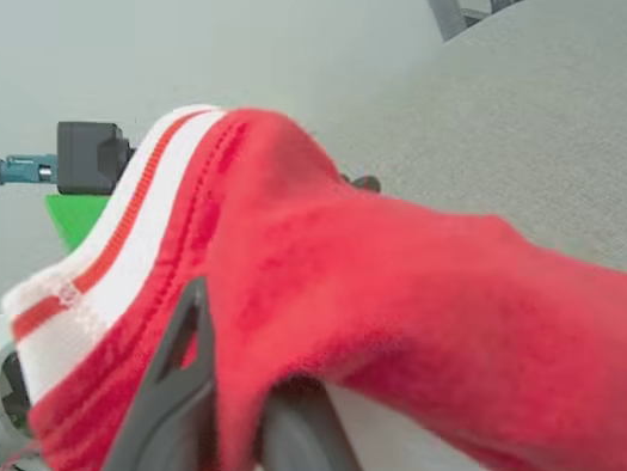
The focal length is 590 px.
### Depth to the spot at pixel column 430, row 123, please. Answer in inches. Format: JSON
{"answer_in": 21.2}

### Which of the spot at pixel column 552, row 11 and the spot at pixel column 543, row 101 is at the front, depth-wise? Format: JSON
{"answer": "spot at pixel column 543, row 101"}

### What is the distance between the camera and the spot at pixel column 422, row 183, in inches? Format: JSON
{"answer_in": 19.0}

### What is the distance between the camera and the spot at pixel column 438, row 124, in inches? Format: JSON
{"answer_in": 20.9}

